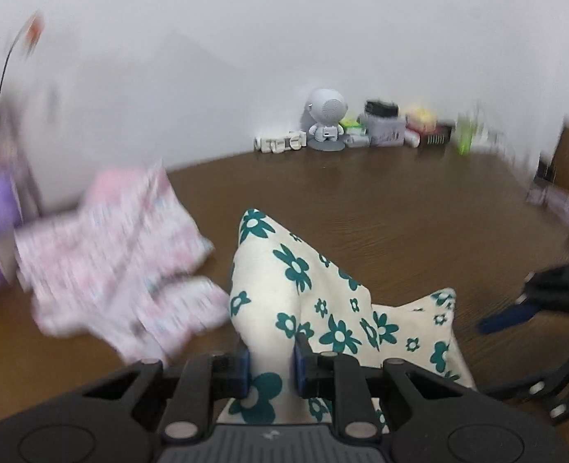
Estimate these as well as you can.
### What's the camera depth reading for the spot at 461,49?
Roughly 67.3 cm from the viewpoint.

### Which one is farther, camera-wise: the spot at 213,337 or the spot at 91,80?
The spot at 91,80 is deeper.

### how far between the spot at 213,337 and the spot at 461,49
Roughly 96.3 cm in a straight line.

### Going by depth from the camera, is the spot at 278,298 the nearer one relative to the spot at 479,228? (yes/no)
Yes

### Quick check: how far is the spot at 278,298 from the spot at 479,228?
Best guess: 41.6 cm.

